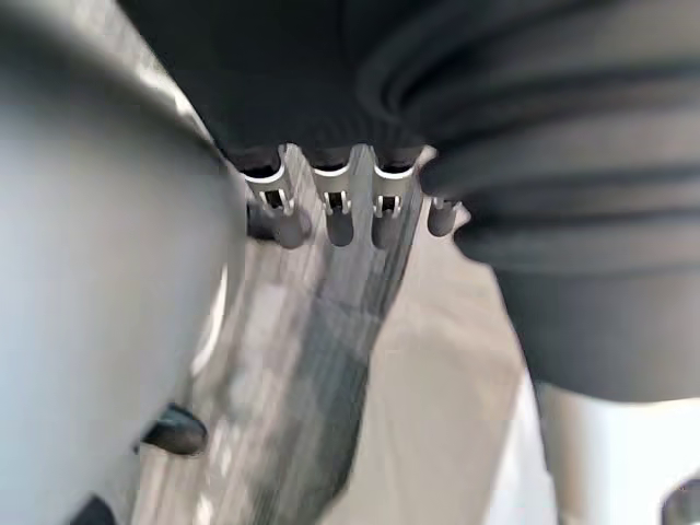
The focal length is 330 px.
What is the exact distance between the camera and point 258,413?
619 mm

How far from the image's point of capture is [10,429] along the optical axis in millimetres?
97

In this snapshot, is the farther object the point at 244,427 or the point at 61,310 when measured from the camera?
the point at 244,427

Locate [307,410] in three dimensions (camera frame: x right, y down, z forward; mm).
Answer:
(-95, 254, 611)

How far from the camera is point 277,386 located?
61.0cm

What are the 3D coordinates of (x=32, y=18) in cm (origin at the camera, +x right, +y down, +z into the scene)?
(-10.0, -7.8, 9.8)

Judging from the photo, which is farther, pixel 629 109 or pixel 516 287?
pixel 516 287

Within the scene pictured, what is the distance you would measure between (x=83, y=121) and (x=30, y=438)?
0.10 metres

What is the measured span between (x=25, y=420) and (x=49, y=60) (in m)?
0.11

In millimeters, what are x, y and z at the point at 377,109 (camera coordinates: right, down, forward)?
(4, -33, 67)

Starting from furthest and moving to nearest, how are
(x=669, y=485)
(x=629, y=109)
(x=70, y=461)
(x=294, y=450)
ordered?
(x=294, y=450), (x=70, y=461), (x=669, y=485), (x=629, y=109)

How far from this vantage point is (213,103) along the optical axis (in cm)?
7.5

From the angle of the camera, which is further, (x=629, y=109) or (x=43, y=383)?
(x=43, y=383)

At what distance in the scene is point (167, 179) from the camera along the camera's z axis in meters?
0.13

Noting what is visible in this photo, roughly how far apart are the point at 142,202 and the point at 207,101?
0.216 ft

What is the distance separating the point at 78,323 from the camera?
0.11 m

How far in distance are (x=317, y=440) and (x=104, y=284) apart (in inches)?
23.13

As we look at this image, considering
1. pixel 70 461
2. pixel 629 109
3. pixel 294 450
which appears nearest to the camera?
pixel 629 109

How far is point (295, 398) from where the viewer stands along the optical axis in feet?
2.00

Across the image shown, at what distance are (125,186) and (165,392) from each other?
0.10 m

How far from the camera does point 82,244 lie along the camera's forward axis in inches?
4.14

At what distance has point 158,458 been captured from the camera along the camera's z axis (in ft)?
2.08

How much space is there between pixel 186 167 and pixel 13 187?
0.06 meters
